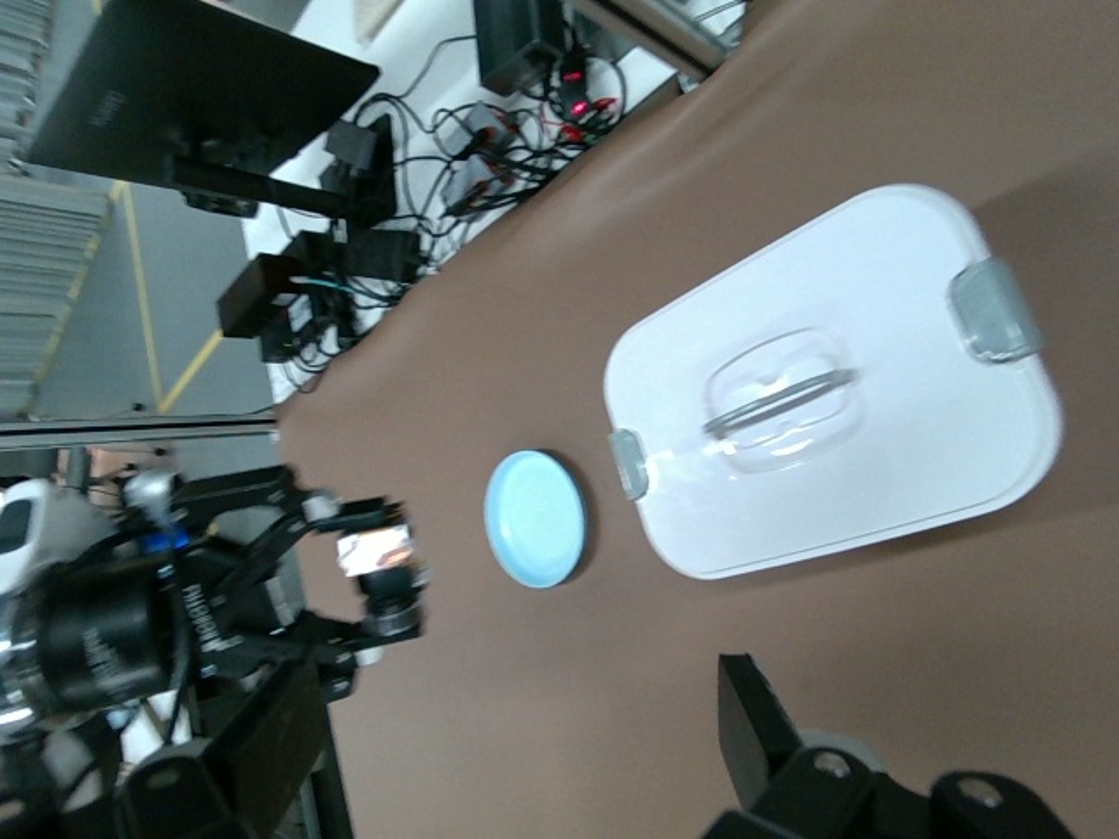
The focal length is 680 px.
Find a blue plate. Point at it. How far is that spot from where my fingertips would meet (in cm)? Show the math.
Where the fingertips would meet: pixel (518, 668), depth ~ 16.4 cm
Blue plate: pixel (534, 502), depth ~ 91.9 cm
Forward = object depth - fingertip depth = 91.9 - 16.4 = 75.5 cm
Right of the fingertips ~ -2.9 cm
Down from the fingertips ~ 4.9 cm
Distance = sqrt(forward**2 + right**2 + down**2) = sqrt(75.5**2 + (-2.9)**2 + 4.9**2) = 75.7 cm
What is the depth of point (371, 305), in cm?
117.5
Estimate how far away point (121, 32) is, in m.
0.765
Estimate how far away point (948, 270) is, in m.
0.440
